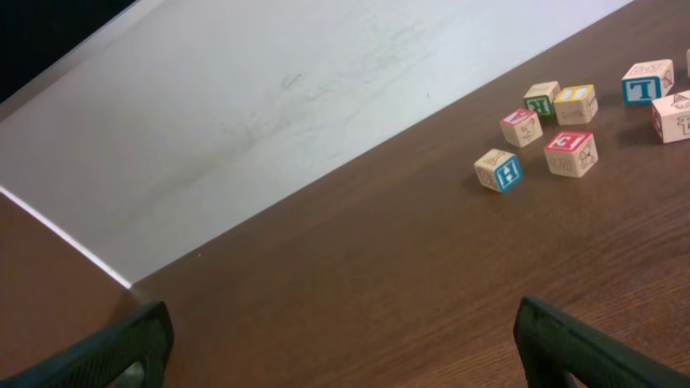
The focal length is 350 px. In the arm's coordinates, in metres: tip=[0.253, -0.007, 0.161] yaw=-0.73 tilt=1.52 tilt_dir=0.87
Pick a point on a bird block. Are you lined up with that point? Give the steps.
Bird block: at (571, 154)
Spot straight below the gripper: below the picture
Error right in the picture ~ 0.154 m
Error up in the picture ~ 0.221 m
Picture right, in the arm's axes = (cos(yaw), sin(yaw)) = (cos(-0.73), sin(-0.73)) = (0.745, -0.667)
Picture up, in the arm's axes = (-sin(yaw), cos(yaw)) = (0.667, 0.745)
Move = error right * picture right + error up * picture up = 0.154 * (0.745, -0.667) + 0.221 * (0.667, 0.745) = (0.262, 0.062) m
Goal = tip + move = (0.253, -0.007) + (0.262, 0.062) = (0.515, 0.055) m
Length of the move = sqrt(0.262**2 + 0.062**2) = 0.269 m
Lined up (within 0.02 m)? 0.269 >= 0.02, so no
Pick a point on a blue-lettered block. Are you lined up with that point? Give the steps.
Blue-lettered block: at (497, 166)
Spot straight below the gripper: below the picture
Error right in the picture ~ 0.097 m
Error up in the picture ~ 0.248 m
Picture right, in the arm's axes = (cos(yaw), sin(yaw)) = (cos(-0.73), sin(-0.73)) = (0.745, -0.667)
Picture up, in the arm's axes = (-sin(yaw), cos(yaw)) = (0.667, 0.745)
Move = error right * picture right + error up * picture up = 0.097 * (0.745, -0.667) + 0.248 * (0.667, 0.745) = (0.238, 0.120) m
Goal = tip + move = (0.253, -0.007) + (0.238, 0.120) = (0.491, 0.113) m
Length of the move = sqrt(0.238**2 + 0.120**2) = 0.267 m
Lined up (within 0.02 m)? 0.267 >= 0.02, so no
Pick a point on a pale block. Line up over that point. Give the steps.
Pale block: at (521, 125)
Spot straight below the gripper: below the picture
Error right in the picture ~ 0.147 m
Error up in the picture ~ 0.308 m
Picture right, in the arm's axes = (cos(yaw), sin(yaw)) = (cos(-0.73), sin(-0.73)) = (0.745, -0.667)
Picture up, in the arm's axes = (-sin(yaw), cos(yaw)) = (0.667, 0.745)
Move = error right * picture right + error up * picture up = 0.147 * (0.745, -0.667) + 0.308 * (0.667, 0.745) = (0.315, 0.131) m
Goal = tip + move = (0.253, -0.007) + (0.315, 0.131) = (0.568, 0.124) m
Length of the move = sqrt(0.315**2 + 0.131**2) = 0.341 m
Lined up before moving (within 0.02 m)? 0.341 >= 0.02, so no
